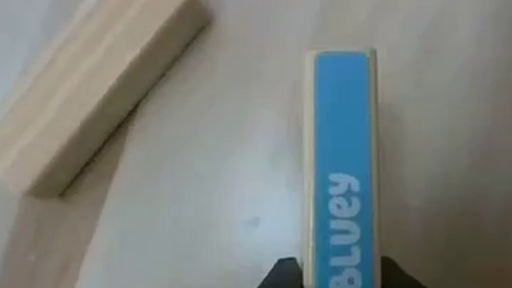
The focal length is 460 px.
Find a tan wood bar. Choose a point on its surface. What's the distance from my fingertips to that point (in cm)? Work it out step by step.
Where the fingertips would meet: pixel (332, 284), depth ≈ 11.0 cm
Tan wood bar: pixel (93, 73), depth ≈ 12.6 cm
Forward = object depth - fingertip depth = 12.6 - 11.0 = 1.6 cm
Right of the fingertips ≈ -6.4 cm
Down from the fingertips ≈ -5.5 cm
Straight-line distance = √(forward² + right² + down²) = √(1.6² + (-6.4)² + (-5.5)²) = 8.6 cm
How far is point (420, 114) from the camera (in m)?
0.124
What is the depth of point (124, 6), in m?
0.126
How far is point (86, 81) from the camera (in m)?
0.126
